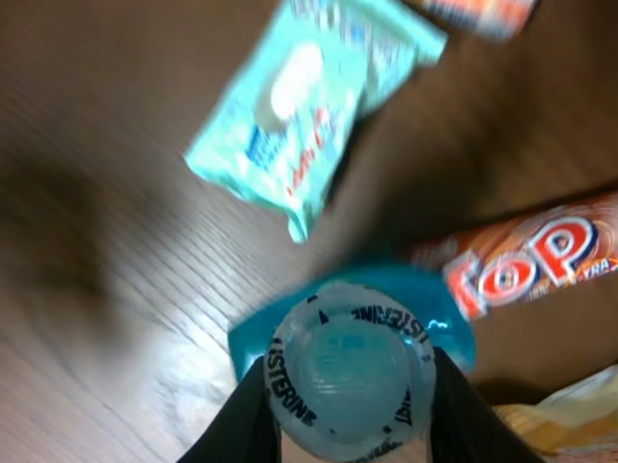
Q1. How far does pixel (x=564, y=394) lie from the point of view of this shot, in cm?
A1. 24 cm

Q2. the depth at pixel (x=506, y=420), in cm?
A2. 24 cm

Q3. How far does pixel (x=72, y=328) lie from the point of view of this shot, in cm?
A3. 28 cm

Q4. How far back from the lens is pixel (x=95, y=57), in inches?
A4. 10 in

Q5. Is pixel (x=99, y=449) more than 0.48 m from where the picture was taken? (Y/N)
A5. N

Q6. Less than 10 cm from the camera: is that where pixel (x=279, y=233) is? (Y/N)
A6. N

